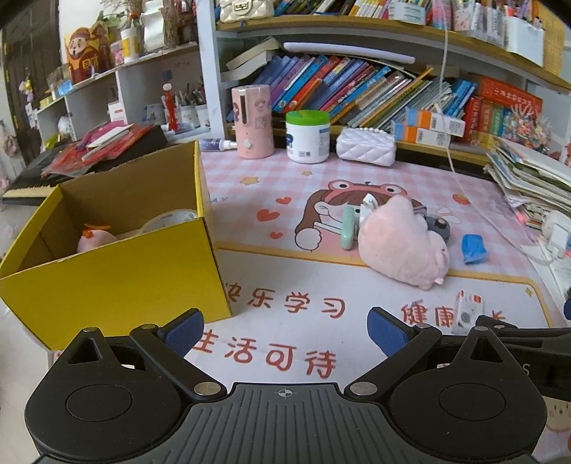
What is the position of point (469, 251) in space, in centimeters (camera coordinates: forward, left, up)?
(28.9, -23.8, -0.7)

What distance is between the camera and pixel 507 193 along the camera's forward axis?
1.213ft

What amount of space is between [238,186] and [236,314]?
27.1 cm

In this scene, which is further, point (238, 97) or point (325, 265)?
point (238, 97)

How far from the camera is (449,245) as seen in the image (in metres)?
0.322

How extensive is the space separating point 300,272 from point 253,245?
0.077 metres

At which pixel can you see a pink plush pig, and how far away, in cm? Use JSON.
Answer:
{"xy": [403, 243], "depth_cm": 24.2}

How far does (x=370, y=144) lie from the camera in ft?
1.585

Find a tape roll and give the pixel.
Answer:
(168, 220)

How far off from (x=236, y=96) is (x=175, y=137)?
0.369 m

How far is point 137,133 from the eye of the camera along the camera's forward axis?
0.635 m

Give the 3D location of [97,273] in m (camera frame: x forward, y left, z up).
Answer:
(0.168, 0.148, -0.022)

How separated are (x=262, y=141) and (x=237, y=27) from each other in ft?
0.982

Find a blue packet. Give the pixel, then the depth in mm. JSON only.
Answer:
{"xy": [474, 248], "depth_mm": 286}

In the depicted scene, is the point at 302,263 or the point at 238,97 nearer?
the point at 302,263

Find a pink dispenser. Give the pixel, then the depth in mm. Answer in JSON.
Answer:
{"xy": [252, 121], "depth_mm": 505}

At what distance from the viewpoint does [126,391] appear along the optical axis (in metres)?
0.052

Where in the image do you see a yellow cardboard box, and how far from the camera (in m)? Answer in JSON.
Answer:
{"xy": [118, 282], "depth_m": 0.180}

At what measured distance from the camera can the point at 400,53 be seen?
488mm

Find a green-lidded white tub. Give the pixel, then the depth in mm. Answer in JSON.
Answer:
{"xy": [308, 137], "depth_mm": 488}

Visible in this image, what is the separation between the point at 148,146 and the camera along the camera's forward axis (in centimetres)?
65.3

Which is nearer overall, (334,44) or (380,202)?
(380,202)

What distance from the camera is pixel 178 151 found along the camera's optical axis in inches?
12.85
